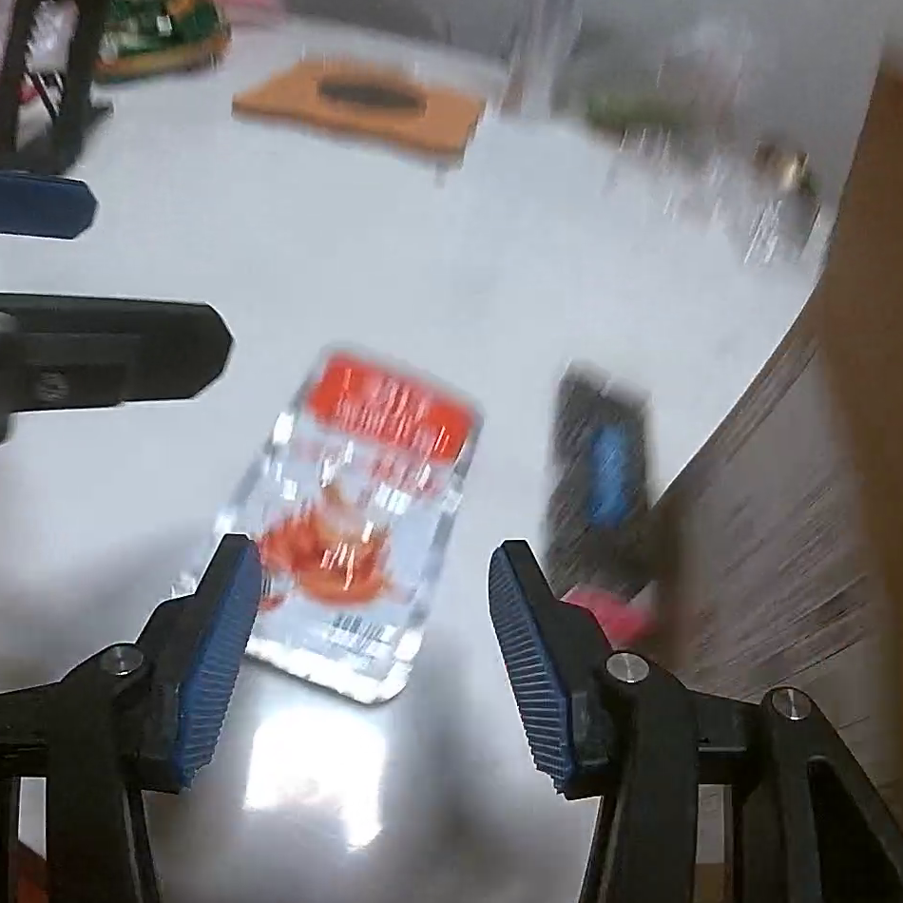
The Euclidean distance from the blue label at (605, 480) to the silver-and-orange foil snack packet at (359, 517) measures 0.092 m.
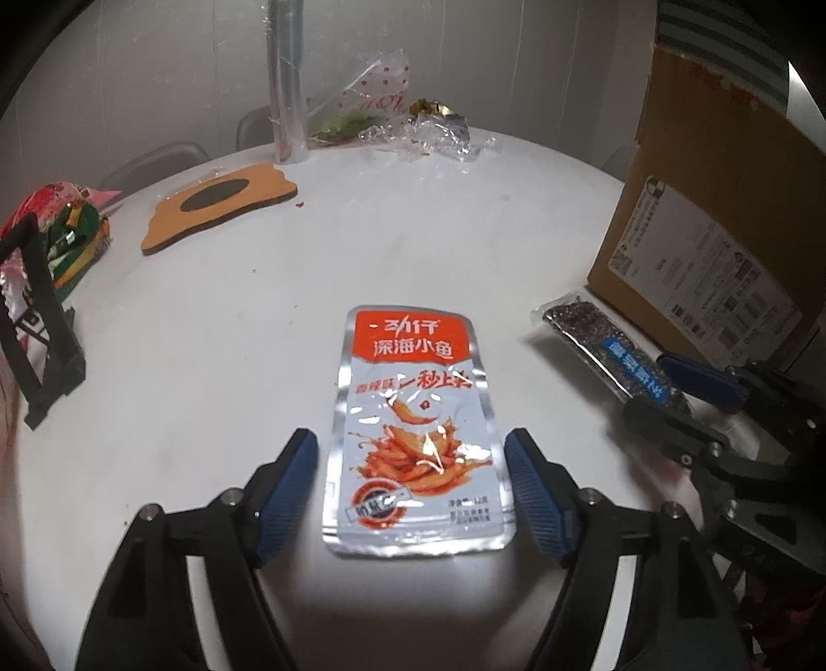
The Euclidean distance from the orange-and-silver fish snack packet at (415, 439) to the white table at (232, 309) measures 0.142 m.
